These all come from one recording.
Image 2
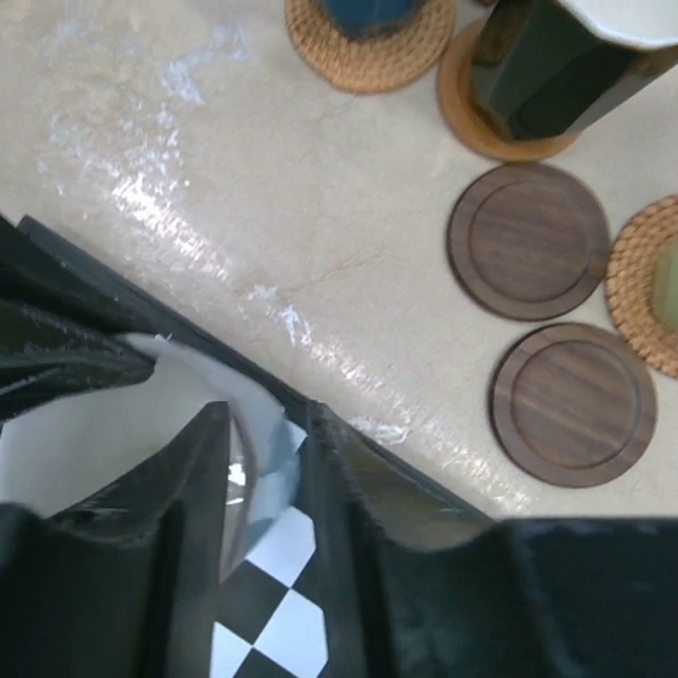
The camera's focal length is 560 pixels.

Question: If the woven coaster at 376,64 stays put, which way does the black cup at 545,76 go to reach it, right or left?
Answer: Left

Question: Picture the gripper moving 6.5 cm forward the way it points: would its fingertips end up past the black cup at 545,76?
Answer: No

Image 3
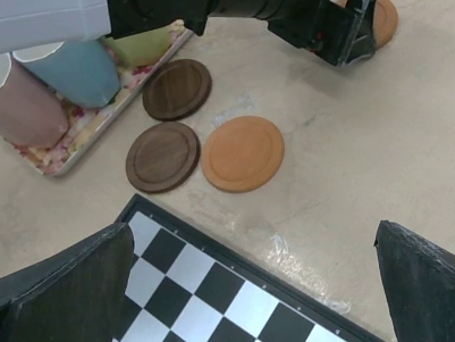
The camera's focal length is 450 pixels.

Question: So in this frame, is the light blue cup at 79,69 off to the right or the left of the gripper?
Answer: Left

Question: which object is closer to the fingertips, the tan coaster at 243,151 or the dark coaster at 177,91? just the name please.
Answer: The tan coaster

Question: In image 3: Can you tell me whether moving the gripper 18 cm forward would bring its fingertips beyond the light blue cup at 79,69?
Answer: No

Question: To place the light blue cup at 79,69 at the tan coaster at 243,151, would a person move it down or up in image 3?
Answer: Down

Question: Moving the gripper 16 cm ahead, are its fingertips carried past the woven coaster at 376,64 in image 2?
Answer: No

